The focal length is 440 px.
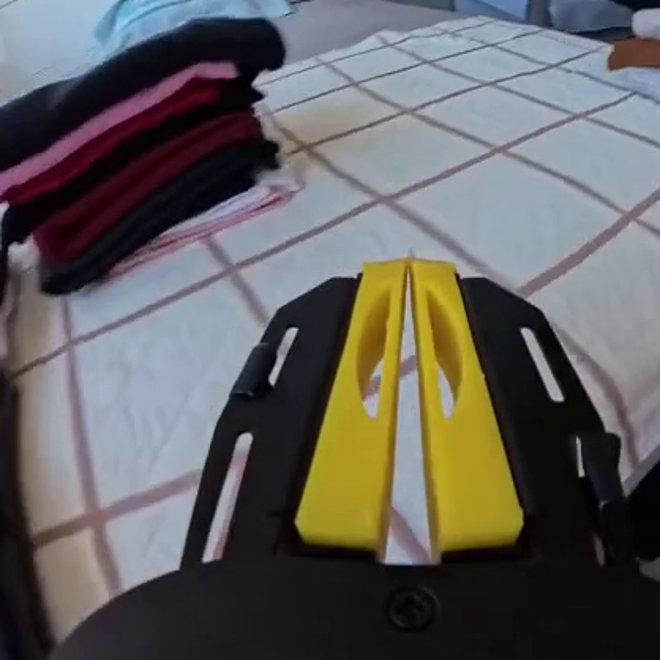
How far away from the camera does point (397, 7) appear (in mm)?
1263

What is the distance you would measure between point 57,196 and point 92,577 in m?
0.34

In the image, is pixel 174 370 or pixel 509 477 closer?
pixel 509 477

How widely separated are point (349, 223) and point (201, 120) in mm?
193

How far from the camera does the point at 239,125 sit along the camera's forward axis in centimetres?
44.2

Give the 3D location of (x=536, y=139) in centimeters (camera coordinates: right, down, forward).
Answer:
(27.2, -25.1, 50.9)

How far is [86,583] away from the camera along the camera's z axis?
264mm

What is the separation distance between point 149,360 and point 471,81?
2.291ft

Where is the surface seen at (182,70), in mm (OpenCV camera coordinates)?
(-153, -246, 375)

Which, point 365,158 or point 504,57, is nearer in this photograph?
point 365,158

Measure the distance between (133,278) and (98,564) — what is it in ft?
1.01

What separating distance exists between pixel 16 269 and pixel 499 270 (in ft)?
2.10

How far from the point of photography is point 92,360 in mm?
404

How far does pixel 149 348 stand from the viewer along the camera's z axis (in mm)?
399

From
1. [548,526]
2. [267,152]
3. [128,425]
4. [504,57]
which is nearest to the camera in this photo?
[548,526]

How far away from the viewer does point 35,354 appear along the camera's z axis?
43.0 cm

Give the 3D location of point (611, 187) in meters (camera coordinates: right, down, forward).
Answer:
(0.318, -0.157, 0.415)

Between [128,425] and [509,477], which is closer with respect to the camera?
[509,477]

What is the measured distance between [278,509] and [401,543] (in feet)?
0.72

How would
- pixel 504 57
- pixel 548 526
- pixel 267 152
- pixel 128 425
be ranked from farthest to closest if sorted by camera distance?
pixel 504 57 → pixel 267 152 → pixel 128 425 → pixel 548 526

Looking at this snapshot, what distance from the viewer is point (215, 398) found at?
1.138 ft

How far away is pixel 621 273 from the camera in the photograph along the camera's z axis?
338mm

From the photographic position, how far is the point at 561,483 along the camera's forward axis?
0.216 feet
